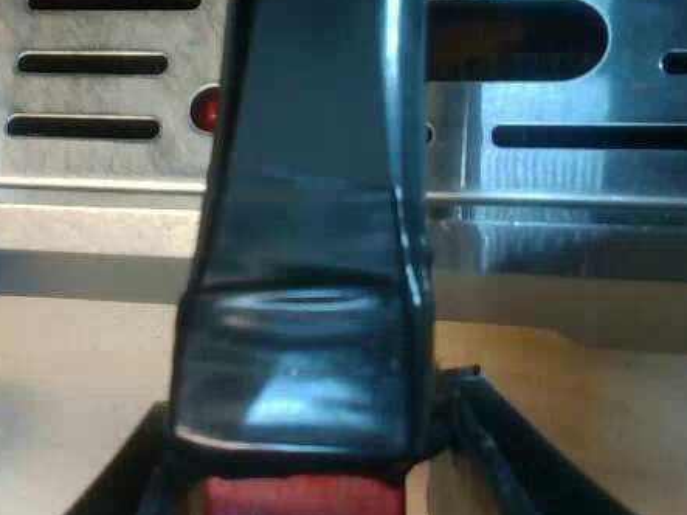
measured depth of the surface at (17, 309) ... 26 centimeters.
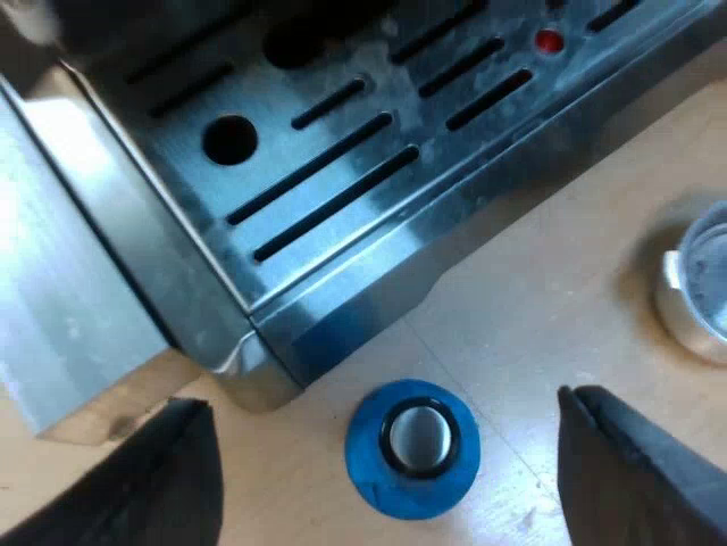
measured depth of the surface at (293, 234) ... 23 centimeters.
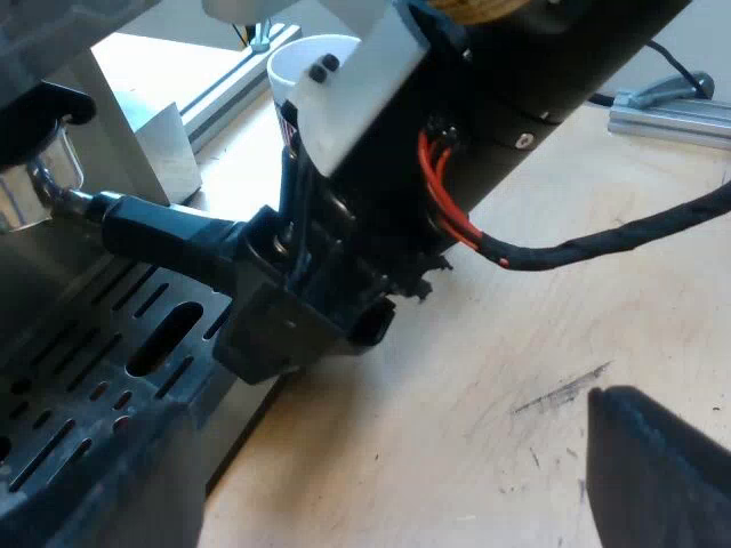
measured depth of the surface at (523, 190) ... 54 centimeters.
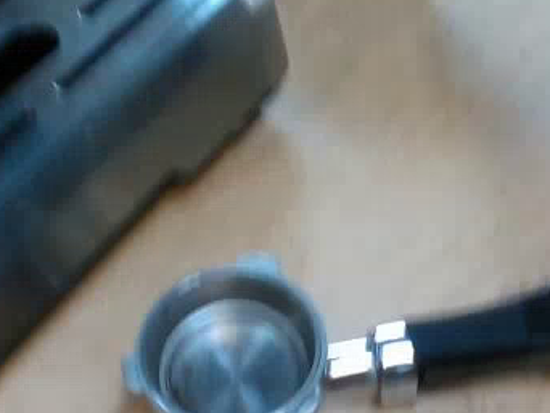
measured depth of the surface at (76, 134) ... 33 centimeters.
